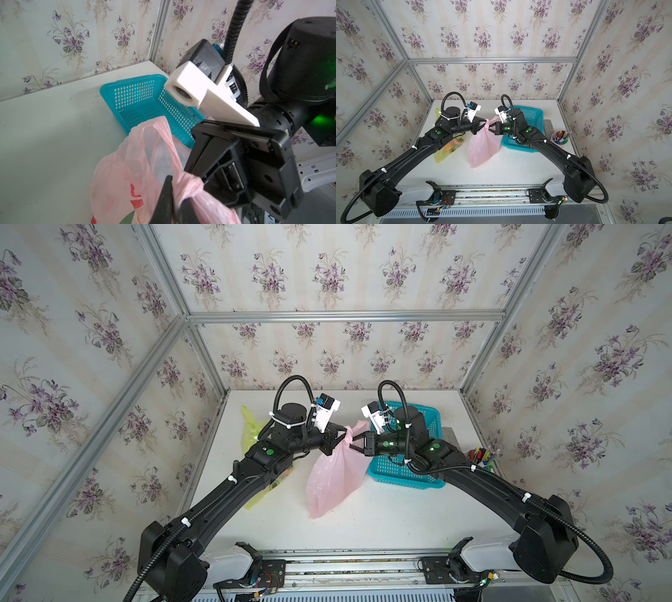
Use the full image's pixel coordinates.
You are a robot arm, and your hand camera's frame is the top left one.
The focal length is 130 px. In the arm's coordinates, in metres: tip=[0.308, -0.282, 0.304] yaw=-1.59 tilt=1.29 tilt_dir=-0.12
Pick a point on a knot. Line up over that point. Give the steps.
Knot: pixel (188, 182)
Where the gripper would land: (175, 181)
Error right in the image ≈ 0.002 m
Error up in the image ≈ -0.006 m
Image right, in the arm's axes = (cos(yaw), sin(yaw)) = (cos(-1.59), sin(-1.59)) = (-0.019, -1.000)
Image up, in the arm's axes = (-sin(yaw), cos(yaw)) = (1.000, -0.019)
Move = error right × image right + error up × image up = 0.002 × (-0.019, -1.000) + (-0.006) × (1.000, -0.019) = (-0.006, -0.002) m
Target = tip + move = (0.308, -0.282) + (-0.006, -0.002) = (0.302, -0.284) m
Distance to move = √((-0.006)² + (-0.002)²) = 0.006 m
Lined up already (within 0.02 m)? 0.006 < 0.02, so yes
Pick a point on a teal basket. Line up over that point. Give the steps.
Teal basket: pixel (133, 97)
Where the gripper would land: (175, 181)
Error right in the image ≈ -0.086 m
Error up in the image ≈ 0.347 m
Image right, in the arm's axes = (cos(yaw), sin(yaw)) = (cos(-1.59), sin(-1.59)) = (-0.019, -1.000)
Image up, in the arm's axes = (-sin(yaw), cos(yaw)) = (1.000, -0.019)
Move = error right × image right + error up × image up = -0.086 × (-0.019, -1.000) + 0.347 × (1.000, -0.019) = (0.349, 0.079) m
Target = tip + move = (0.308, -0.282) + (0.349, 0.079) = (0.657, -0.203) m
Distance to move = √(0.349² + 0.079²) = 0.358 m
Lined up already (within 0.02 m)? 0.358 ≥ 0.02, so no
